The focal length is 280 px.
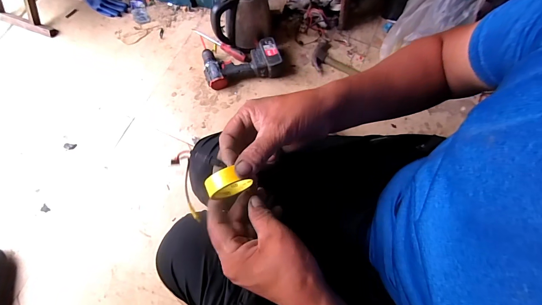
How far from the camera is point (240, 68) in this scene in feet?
2.98

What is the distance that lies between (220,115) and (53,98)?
1.849 feet

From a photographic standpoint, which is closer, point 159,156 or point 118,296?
point 118,296

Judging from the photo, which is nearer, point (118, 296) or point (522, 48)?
point (522, 48)

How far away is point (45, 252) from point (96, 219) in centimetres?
15.3

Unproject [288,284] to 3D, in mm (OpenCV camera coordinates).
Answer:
(17, 125, 265)

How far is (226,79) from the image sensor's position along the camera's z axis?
90.8cm

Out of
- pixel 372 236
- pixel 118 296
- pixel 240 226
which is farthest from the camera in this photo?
pixel 118 296

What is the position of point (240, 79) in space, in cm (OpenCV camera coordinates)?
(-10.3, -24.3, 93.6)

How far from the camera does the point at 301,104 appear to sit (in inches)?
12.21

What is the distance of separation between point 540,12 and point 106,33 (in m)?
1.15

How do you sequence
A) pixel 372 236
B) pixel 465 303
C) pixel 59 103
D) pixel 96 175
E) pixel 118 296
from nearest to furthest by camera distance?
pixel 465 303 < pixel 372 236 < pixel 118 296 < pixel 96 175 < pixel 59 103

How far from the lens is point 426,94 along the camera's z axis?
15.33 inches

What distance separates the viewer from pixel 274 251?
277mm

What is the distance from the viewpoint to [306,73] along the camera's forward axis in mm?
954

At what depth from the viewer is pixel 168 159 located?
854 mm

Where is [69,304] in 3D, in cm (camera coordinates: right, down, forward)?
(-52.6, 39.6, 73.1)

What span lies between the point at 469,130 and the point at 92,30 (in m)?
1.18

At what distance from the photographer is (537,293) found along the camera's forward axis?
192 mm

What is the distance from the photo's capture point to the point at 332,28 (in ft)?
3.37

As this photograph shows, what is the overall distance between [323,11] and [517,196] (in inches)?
37.08

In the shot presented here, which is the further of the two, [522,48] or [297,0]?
[297,0]

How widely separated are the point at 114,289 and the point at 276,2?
1.02 meters
